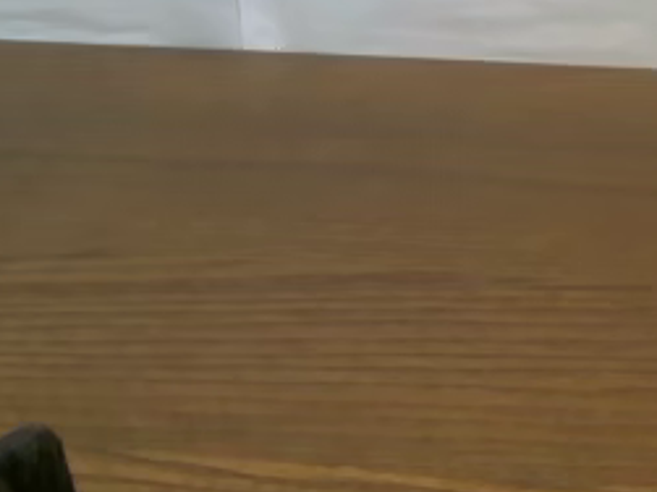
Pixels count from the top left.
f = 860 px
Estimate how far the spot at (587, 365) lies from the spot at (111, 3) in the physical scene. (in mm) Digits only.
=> 477
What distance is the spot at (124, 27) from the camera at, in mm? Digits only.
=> 678
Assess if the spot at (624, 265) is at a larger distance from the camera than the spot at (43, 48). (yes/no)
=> no
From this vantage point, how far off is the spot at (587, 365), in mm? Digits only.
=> 353
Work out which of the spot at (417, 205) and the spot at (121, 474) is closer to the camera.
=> spot at (121, 474)
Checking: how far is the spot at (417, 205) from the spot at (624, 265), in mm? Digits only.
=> 117
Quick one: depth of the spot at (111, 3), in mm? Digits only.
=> 670
